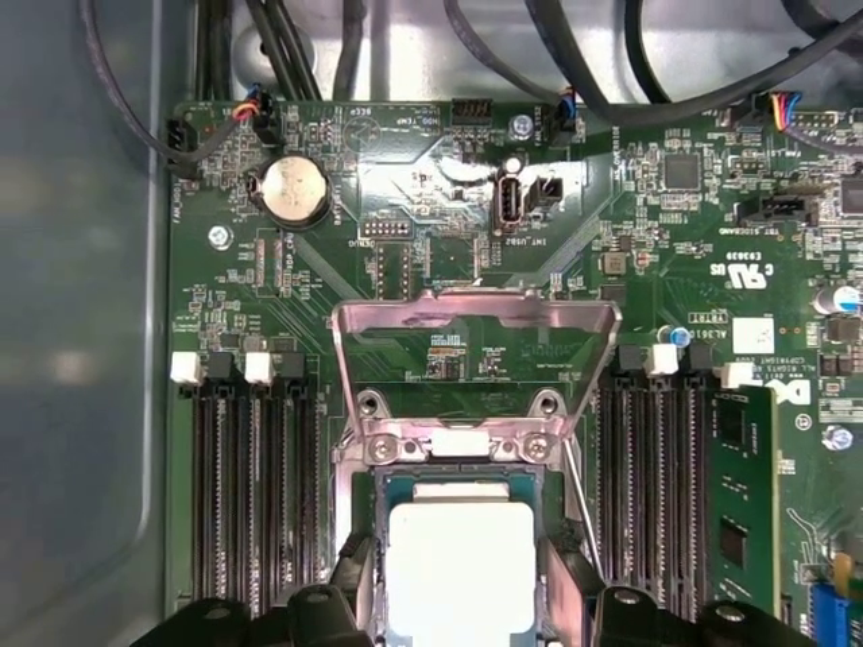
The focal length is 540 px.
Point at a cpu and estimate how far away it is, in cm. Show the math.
Pixel: (459, 564)
Edges: (384, 564), (536, 564)
Span in the image = 536 - 384 = 152 px
Real span ≈ 4.4 cm
Distance = focal length · real span / span in the image = 540 · 4.4 / 152 = 15.6 cm
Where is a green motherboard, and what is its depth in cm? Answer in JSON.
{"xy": [406, 177], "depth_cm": 17.0}
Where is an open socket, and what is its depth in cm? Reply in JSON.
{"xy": [459, 475], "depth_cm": 16.0}
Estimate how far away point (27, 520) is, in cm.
11.0
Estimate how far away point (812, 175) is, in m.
0.17
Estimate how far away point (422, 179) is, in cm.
17.0
